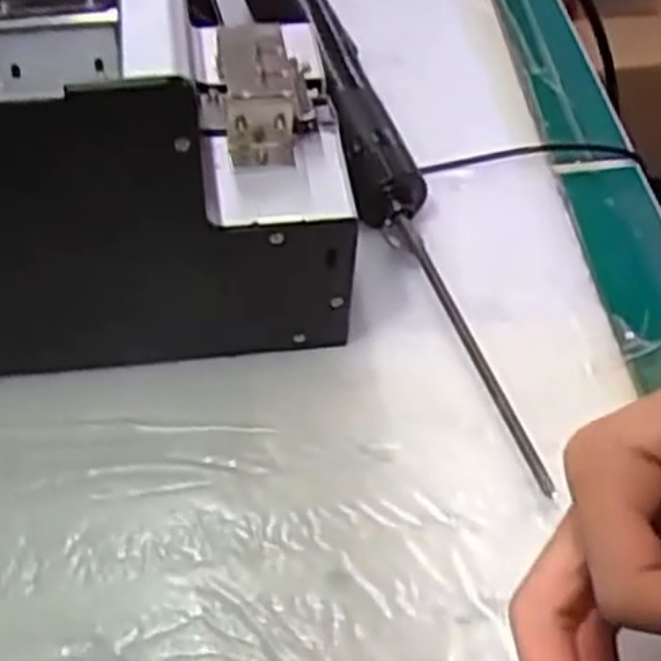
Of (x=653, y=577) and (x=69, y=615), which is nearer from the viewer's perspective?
(x=653, y=577)

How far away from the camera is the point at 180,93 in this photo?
29.4 cm

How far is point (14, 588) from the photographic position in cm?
32.9

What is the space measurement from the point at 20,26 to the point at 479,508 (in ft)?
0.792

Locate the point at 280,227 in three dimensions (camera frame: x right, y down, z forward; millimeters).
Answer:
(-18, -37, 348)

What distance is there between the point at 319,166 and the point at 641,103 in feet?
2.702

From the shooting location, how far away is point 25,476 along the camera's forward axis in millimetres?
360

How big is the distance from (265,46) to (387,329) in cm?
12.4

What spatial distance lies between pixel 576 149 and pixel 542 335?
0.410ft

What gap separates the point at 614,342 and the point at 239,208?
171 millimetres

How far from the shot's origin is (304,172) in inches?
14.15

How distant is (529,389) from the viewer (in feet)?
1.265

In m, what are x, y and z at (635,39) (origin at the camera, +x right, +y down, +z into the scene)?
(0.371, -0.352, 1.204)

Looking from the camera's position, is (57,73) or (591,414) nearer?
(57,73)

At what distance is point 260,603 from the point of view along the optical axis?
12.95 inches

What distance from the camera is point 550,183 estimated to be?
1.556ft

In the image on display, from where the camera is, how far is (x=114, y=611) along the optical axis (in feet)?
1.063

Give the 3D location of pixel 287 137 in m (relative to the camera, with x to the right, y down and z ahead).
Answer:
(-0.017, -0.073, 0.366)

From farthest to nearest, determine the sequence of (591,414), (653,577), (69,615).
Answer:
(591,414), (69,615), (653,577)

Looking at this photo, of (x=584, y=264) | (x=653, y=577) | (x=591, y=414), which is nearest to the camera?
(x=653, y=577)

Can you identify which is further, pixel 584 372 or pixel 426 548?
pixel 584 372

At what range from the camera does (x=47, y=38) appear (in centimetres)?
33.8

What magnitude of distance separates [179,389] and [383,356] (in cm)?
8.6
